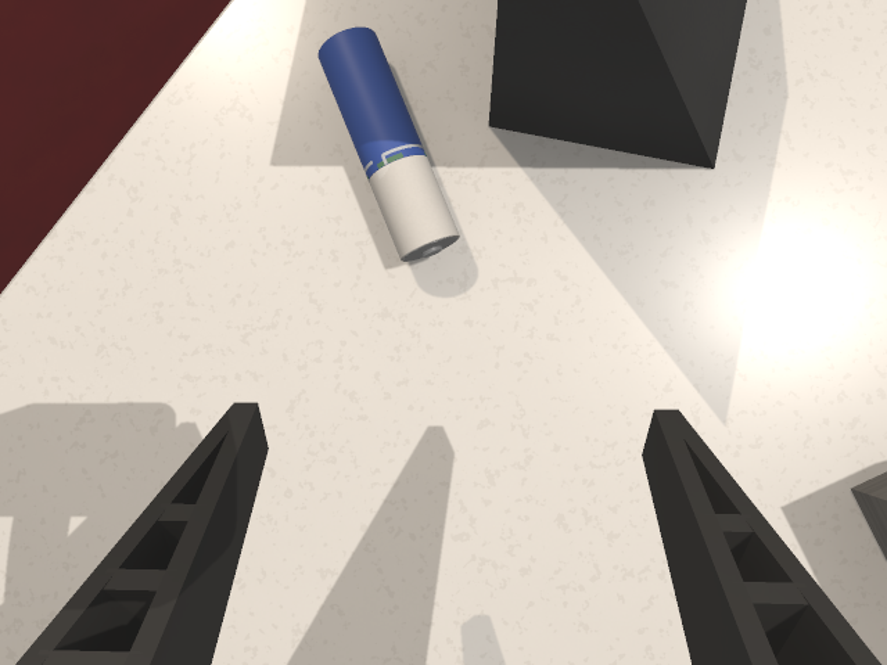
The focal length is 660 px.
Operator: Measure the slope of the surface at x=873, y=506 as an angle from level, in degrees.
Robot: 90
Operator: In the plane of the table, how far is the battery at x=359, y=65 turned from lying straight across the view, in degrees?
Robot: 68
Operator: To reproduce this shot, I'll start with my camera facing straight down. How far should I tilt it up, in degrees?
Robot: 4
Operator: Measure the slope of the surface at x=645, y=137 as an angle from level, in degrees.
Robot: 90
